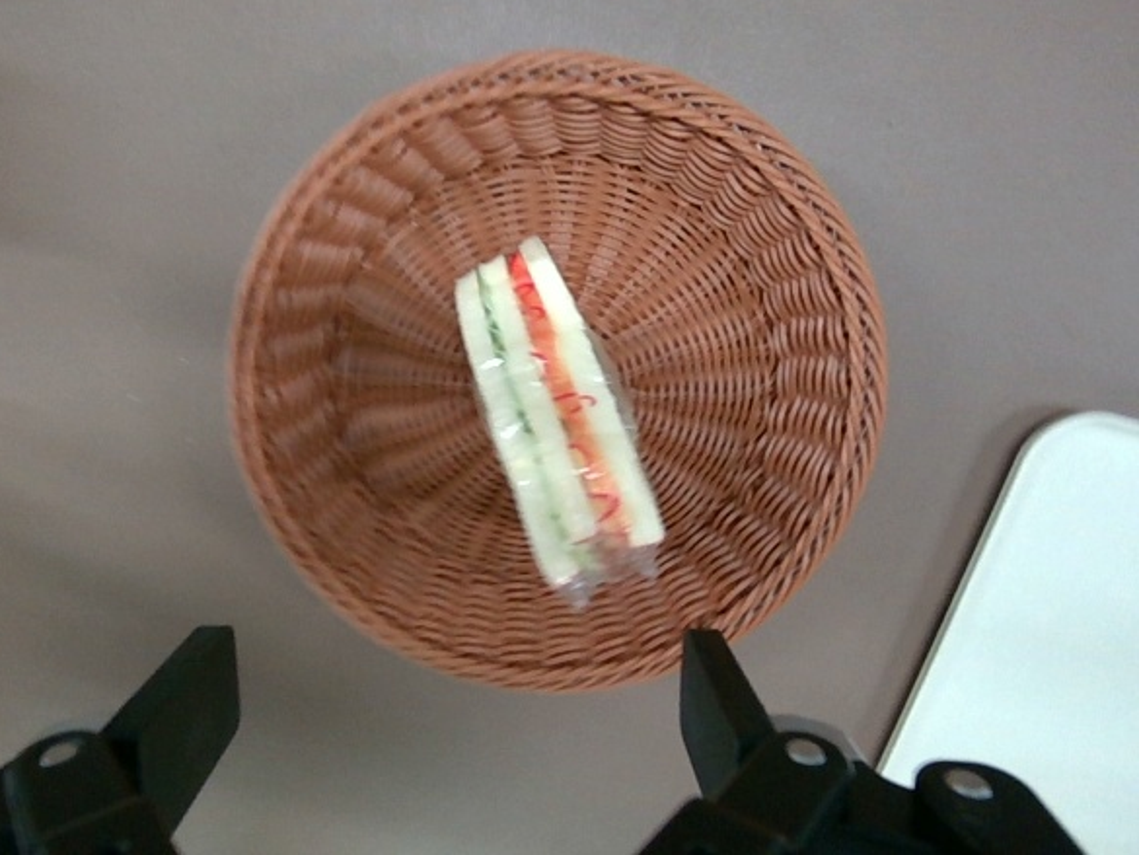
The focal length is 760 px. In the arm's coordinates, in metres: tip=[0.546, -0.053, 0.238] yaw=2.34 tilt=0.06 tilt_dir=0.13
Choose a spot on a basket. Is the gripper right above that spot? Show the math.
Basket: pixel (713, 261)
Spot straight below the gripper: (501, 458)
Offset right in the picture ≈ 0.097 m
Offset up in the picture ≈ 0.070 m
Picture right, in the arm's axes = (cos(yaw), sin(yaw)) = (cos(2.34), sin(2.34)) = (-0.696, 0.718)
Picture up, in the arm's axes = (-sin(yaw), cos(yaw)) = (-0.718, -0.696)
Move = offset right × picture right + offset up × picture up = 0.097 × (-0.696, 0.718) + 0.070 × (-0.718, -0.696) = (-0.118, 0.021) m
New position = tip + move = (0.546, -0.053) + (-0.118, 0.021) = (0.428, -0.032) m
Distance to move = √((-0.118)² + 0.021²) = 0.120 m
Lined up (within 0.02 m)? 0.120 ≥ 0.02, so no
